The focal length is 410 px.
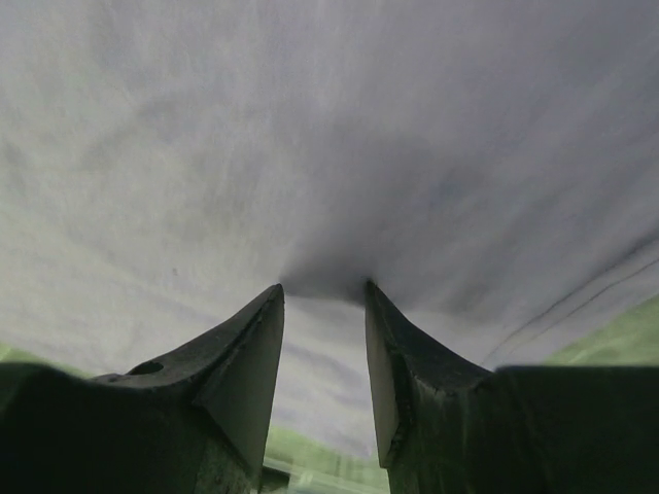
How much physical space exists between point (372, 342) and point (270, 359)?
31 millimetres

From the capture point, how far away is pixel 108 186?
0.130 meters

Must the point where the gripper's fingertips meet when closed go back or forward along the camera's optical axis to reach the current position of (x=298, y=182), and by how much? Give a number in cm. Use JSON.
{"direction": "back", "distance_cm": 3.1}

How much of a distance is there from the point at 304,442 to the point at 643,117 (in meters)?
0.278

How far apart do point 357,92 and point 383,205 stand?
35 millimetres

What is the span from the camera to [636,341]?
148mm

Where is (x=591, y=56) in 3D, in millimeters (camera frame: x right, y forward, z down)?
(52, 82, -39)

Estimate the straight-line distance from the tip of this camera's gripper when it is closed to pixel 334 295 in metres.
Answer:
0.006

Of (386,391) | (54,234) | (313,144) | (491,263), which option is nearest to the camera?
(386,391)

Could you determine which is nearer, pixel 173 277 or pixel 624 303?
pixel 624 303

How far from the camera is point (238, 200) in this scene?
0.414ft

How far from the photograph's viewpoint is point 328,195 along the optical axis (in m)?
0.120

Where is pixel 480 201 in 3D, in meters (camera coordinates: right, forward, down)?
(0.040, 0.113, -0.012)

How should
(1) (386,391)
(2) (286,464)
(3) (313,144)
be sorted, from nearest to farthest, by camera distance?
(1) (386,391), (3) (313,144), (2) (286,464)

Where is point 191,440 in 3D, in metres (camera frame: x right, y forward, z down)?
(-0.022, 0.060, 0.029)

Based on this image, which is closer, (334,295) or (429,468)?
(429,468)

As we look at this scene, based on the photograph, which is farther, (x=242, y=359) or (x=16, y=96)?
(x=16, y=96)

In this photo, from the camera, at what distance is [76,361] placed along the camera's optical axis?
242mm

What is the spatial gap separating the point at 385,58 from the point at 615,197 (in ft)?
0.232

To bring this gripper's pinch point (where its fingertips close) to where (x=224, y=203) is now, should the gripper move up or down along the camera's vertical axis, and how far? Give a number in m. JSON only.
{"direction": "up", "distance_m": 0.032}

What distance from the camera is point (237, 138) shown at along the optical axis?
110mm

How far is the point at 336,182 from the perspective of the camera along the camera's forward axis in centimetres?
11.6

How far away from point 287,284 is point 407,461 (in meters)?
0.096

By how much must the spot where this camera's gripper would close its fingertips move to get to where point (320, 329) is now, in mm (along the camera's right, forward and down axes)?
(-2, 24, 18)

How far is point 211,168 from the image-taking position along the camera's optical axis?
0.389ft

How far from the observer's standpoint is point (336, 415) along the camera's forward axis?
0.797ft
